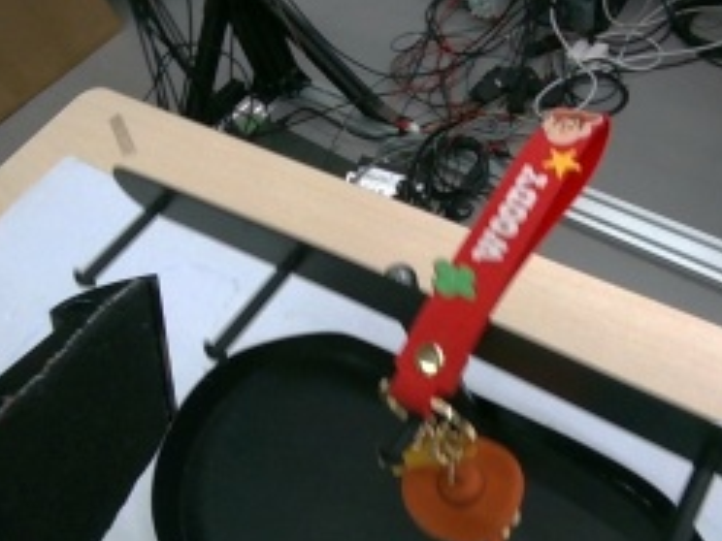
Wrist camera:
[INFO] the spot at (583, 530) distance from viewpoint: 12 inches
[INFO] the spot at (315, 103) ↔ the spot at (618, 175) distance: 28 inches
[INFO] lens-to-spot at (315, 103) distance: 58 inches
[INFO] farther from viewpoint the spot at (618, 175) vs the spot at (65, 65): the spot at (65, 65)
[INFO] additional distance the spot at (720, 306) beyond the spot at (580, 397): 33 inches
